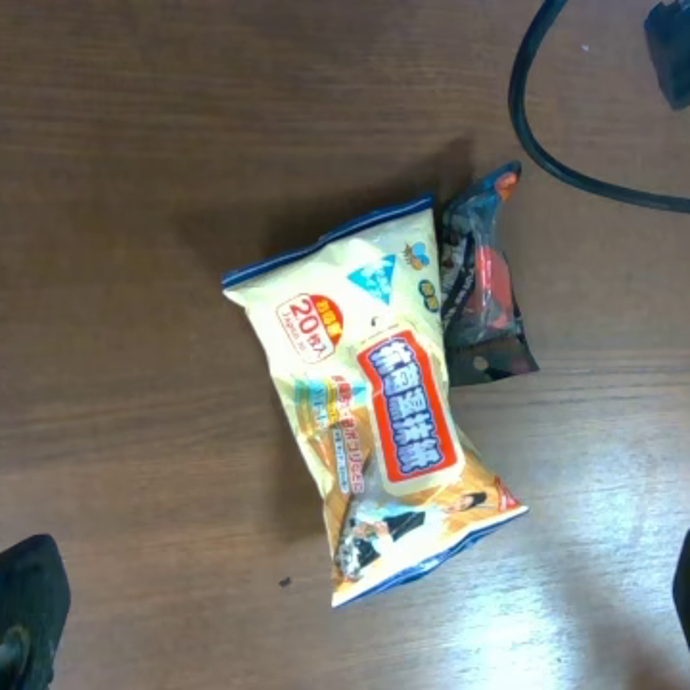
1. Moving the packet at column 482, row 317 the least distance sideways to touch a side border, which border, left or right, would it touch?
Right
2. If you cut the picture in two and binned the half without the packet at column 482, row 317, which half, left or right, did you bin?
Left
